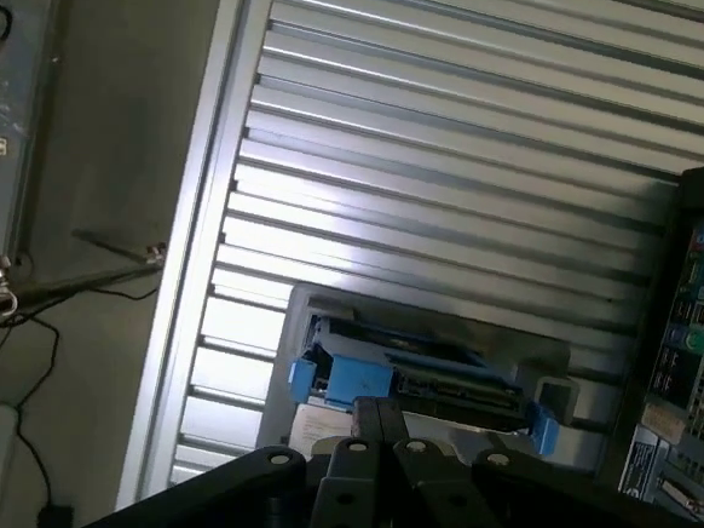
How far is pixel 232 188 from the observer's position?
35.6 centimetres

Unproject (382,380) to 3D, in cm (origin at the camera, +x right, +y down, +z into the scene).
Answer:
(1.3, 4.9, 20.1)

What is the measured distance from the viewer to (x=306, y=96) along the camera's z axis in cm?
35.2

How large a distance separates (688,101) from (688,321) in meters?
0.164

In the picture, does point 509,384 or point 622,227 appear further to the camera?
point 622,227

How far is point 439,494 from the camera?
85mm

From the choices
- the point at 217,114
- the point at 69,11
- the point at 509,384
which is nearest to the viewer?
the point at 509,384

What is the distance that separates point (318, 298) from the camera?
34.7cm

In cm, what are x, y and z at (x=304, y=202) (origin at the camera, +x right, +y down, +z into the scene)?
(-3.6, -4.5, 35.5)

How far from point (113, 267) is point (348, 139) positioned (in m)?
1.012

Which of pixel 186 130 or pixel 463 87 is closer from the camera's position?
pixel 463 87

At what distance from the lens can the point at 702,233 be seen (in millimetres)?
332

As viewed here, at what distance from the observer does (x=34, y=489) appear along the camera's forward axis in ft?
3.927

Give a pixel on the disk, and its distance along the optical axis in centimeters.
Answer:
[414,374], 21.4 centimeters

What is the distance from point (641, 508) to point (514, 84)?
1.071 feet

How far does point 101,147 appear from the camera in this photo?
3.761 ft

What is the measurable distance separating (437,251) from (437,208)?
31 millimetres

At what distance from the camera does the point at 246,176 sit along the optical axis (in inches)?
13.84
